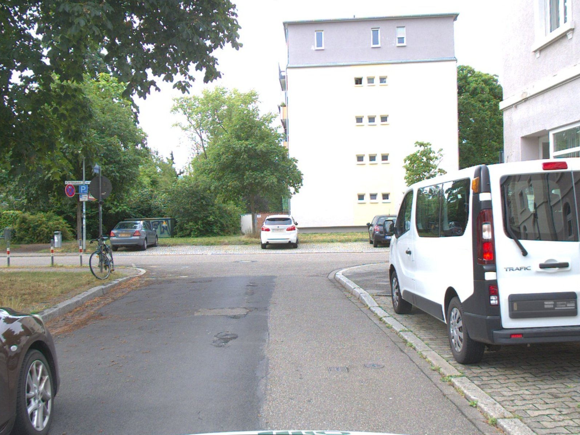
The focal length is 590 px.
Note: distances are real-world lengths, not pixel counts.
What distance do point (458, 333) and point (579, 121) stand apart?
717 cm

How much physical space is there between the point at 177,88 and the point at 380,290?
634 centimetres

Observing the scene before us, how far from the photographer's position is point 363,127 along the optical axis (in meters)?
43.7

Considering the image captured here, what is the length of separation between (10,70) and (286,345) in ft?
25.1

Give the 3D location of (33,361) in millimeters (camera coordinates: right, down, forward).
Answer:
(-1851, 991, 4174)

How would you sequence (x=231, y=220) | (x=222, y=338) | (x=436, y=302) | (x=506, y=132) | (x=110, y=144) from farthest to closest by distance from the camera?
(x=231, y=220), (x=110, y=144), (x=506, y=132), (x=222, y=338), (x=436, y=302)

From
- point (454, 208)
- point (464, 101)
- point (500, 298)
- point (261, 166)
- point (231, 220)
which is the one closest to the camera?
point (500, 298)

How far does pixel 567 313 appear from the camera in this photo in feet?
17.7

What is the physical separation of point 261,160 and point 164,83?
22.1 m

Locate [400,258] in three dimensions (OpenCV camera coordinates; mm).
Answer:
(1651, 583, 8805)

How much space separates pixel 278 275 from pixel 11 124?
732 centimetres

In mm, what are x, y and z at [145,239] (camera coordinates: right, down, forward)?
(-7363, 1070, 29590)

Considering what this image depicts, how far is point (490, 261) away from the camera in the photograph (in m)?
5.34

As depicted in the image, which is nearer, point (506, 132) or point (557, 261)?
point (557, 261)

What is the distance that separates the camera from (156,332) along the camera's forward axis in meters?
8.24

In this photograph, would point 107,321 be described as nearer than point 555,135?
Yes

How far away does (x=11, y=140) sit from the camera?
39.3ft

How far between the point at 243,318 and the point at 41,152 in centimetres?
686

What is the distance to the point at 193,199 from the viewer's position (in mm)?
40987

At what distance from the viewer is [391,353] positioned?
22.5ft

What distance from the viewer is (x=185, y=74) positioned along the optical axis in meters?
13.3

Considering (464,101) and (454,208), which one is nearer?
(454,208)

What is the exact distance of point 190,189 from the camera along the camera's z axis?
40136mm
